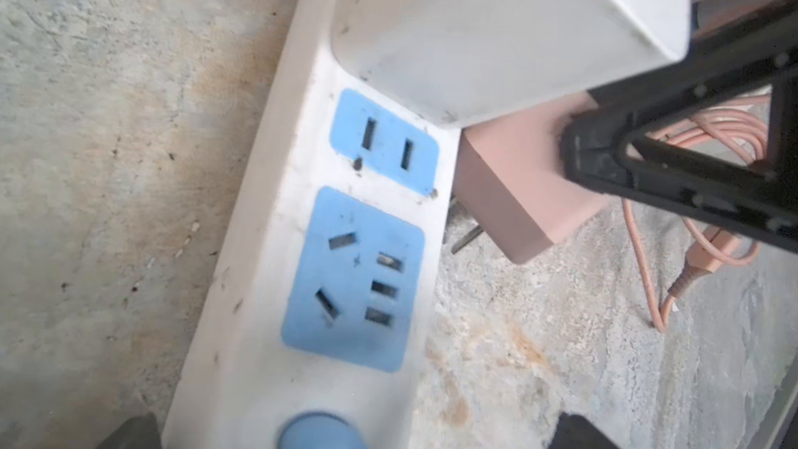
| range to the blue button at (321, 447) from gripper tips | 9 millimeters |
